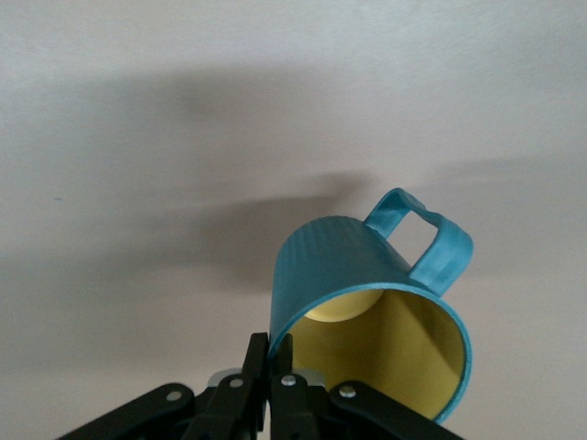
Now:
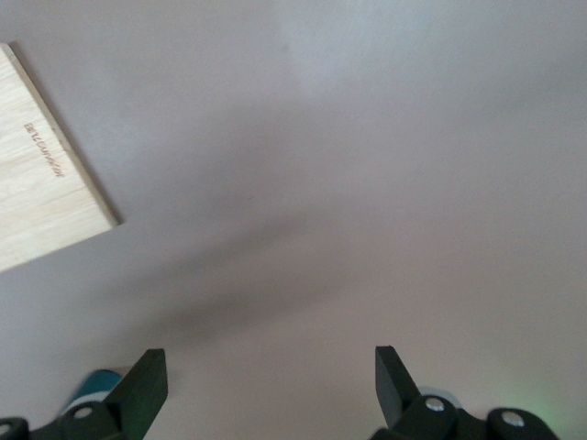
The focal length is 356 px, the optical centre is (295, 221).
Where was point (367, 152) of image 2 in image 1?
[257, 185]
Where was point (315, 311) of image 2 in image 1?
[138, 381]
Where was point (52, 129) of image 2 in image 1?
out of view
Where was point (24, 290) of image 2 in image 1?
out of view
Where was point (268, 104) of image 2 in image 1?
[100, 51]
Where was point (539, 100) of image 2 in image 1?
[538, 187]
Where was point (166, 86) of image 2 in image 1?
out of view
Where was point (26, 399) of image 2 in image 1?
out of view
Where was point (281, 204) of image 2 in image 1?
[103, 224]
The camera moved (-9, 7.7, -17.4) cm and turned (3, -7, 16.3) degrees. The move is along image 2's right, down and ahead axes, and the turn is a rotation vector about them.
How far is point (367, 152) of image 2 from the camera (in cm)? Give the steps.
Same point in image 1: (257, 185)
Lens distortion: small
Corrected for the turn = (257, 185) rotated by (-3, 7, -16.3) degrees = (294, 210)
Shift in x = 294 - 367 = -73 px
Pixels from centre = 294 - 295 = -1 px
Depth = (focal length × move right - pixels from centre × move ahead) / shift = (356 × (-9) - (-1) × (-17.4)) / (-73) = (-3204 - 17.4) / (-73) = -3221.4 / (-73) = 44.1 cm
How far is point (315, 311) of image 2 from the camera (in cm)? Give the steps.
Same point in image 1: (138, 381)
Lens distortion: small
Corrected for the turn = (138, 381) rotated by (-3, 7, -16.3) degrees = (236, 429)
Shift in y = 429 - 311 = 118 px
Pixels from centre = 429 - 221 = 208 px
Depth = (focal length × move down - pixels from centre × move ahead) / shift = (356 × 7.7 - 208 × (-17.4)) / 118 = (2741.2 - (-3619.2)) / 118 = 6360.4 / 118 = 53.9 cm
